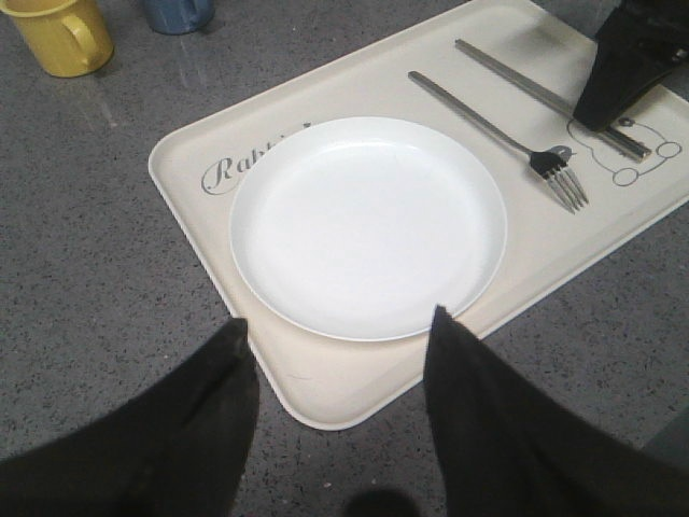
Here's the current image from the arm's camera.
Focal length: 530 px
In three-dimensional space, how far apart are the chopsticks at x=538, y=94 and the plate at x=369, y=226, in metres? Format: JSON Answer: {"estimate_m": 0.192}
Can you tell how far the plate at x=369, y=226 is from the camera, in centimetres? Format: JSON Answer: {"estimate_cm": 36.6}
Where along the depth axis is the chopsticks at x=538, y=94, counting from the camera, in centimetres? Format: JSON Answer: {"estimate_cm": 43.6}
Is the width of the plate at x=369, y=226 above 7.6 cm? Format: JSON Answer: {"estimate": true}
